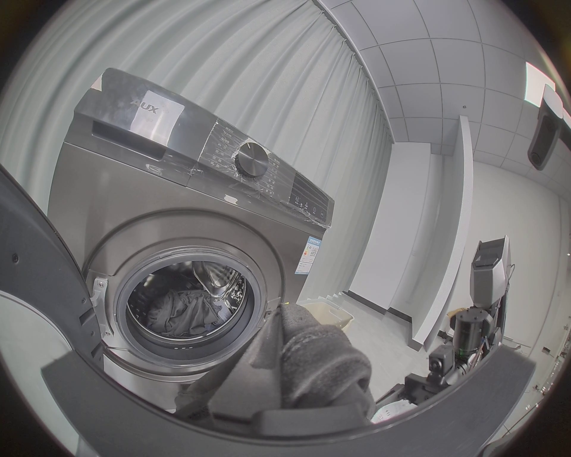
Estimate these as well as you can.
Q: how far away is pixel (264, 284) from the camera in this shot
Tell me briefly.
A: The camera is separated from pixel (264, 284) by 359 mm.
Q: how far away is pixel (217, 210) from the camera in this shot
Tell me briefly.
A: The camera is separated from pixel (217, 210) by 239 mm.
Q: how far away is pixel (327, 97) from the camera in this shot
Tell me briefly.
A: The camera is separated from pixel (327, 97) by 1002 mm.
Q: how far away is pixel (180, 297) from the camera in this shot
Tell me briefly.
A: The camera is separated from pixel (180, 297) by 376 mm.
Q: how far away is pixel (234, 349) from the camera in this shot
Tell me briefly.
A: The camera is separated from pixel (234, 349) by 342 mm.
Q: how far away is pixel (398, 143) from the camera in this shot
Tell me briefly.
A: The camera is separated from pixel (398, 143) by 2219 mm.
Q: Pixel (343, 241) is how far from the camera? Tell me briefly.
A: The depth at pixel (343, 241) is 1743 mm.
